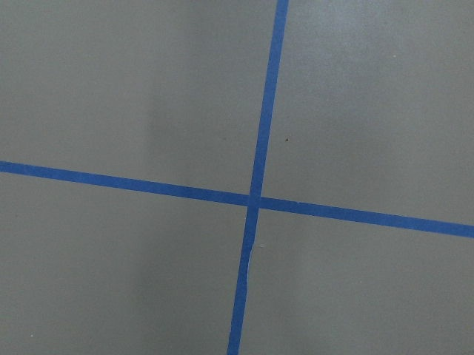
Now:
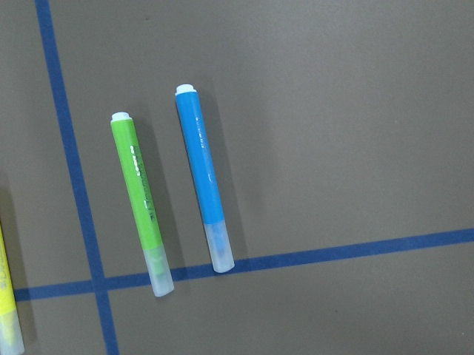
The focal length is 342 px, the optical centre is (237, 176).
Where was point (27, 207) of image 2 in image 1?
out of view
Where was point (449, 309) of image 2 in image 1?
[102, 241]
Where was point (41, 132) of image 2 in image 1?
out of view
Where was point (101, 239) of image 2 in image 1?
out of view
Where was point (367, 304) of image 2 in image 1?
[42, 218]
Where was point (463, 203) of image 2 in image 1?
[130, 157]
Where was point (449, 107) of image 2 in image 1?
[137, 81]
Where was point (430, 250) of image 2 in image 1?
[98, 188]
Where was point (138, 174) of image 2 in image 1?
out of view
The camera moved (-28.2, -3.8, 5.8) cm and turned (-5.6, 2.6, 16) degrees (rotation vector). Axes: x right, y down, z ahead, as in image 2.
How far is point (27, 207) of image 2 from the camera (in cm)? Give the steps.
Match in image 1: out of view, so can't triangulate
Depth by eye ~ 26.1 cm
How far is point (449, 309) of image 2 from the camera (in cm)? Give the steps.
Match in image 1: (102, 241)
Lens distortion: small
Corrected for the turn = (102, 241) rotated by (5.6, -2.6, -16) degrees = (105, 245)
Disparity in x = 105 - 449 = -344 px
Pixels from centre = 105 - 237 = -132 px
Depth = (focal length * move right - pixels from centre * move ahead) / disparity = (342 * (-28.2) - (-132) * 5.8) / (-344) = (-9644.4 - (-765.6)) / (-344) = -8878.8 / (-344) = 25.8 cm
